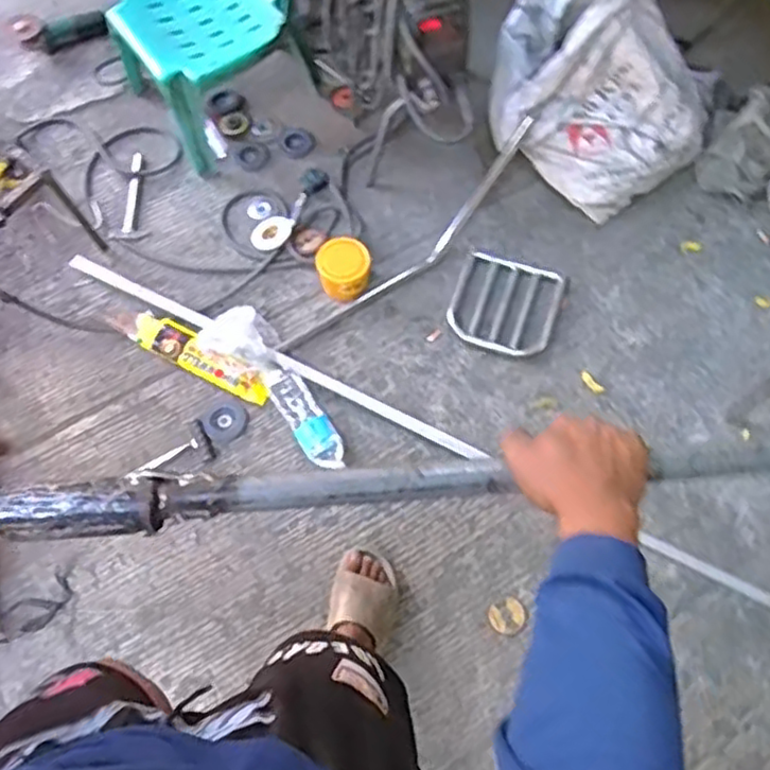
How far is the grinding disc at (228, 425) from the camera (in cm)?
156.7
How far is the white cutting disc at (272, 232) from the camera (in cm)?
174.0
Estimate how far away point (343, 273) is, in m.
1.611
